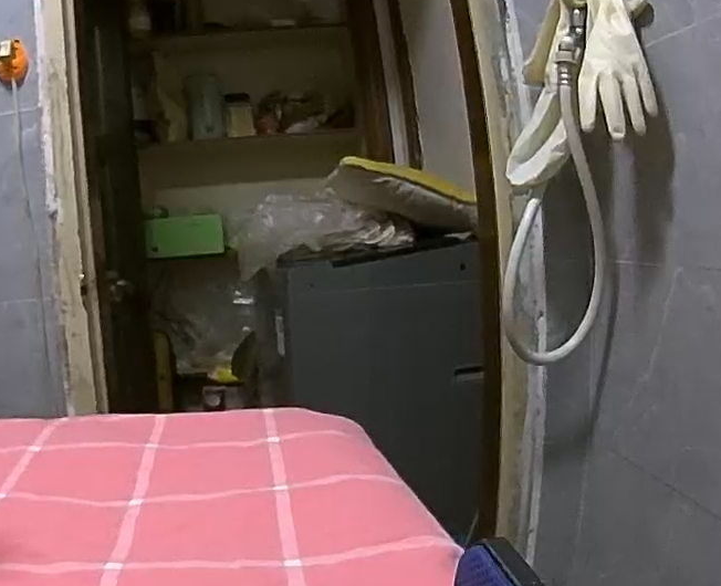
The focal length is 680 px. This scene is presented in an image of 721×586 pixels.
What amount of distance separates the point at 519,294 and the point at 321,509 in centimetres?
71.5

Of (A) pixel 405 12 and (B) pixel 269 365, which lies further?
(A) pixel 405 12

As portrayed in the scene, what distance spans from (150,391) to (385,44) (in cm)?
137.1

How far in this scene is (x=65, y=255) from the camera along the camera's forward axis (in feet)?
3.142

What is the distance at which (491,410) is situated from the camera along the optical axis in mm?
1210

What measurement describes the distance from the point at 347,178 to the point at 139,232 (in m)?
0.646

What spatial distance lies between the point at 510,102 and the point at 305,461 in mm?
761

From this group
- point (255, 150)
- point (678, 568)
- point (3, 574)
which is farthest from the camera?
point (255, 150)

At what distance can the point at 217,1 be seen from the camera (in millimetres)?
2219

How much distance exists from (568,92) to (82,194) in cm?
74.6

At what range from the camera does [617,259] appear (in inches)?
39.49

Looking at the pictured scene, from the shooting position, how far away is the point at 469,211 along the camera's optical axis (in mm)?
1485

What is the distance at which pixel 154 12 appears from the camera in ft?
7.082

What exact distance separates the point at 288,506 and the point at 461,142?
143.3 cm

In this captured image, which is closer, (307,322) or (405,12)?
(307,322)

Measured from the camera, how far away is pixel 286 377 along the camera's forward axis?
1465 millimetres

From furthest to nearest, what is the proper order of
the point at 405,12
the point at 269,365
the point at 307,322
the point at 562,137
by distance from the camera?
the point at 405,12
the point at 269,365
the point at 307,322
the point at 562,137

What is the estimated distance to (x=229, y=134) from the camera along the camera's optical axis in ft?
7.358

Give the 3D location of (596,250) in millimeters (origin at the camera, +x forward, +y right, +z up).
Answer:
(983, 361, 67)

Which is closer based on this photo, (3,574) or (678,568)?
(3,574)

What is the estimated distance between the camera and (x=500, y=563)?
0.105m

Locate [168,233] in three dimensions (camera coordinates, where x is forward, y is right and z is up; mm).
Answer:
(2089, -602, 191)

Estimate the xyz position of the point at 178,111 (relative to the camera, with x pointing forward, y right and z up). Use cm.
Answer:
(221.0, -59.6, 62.9)
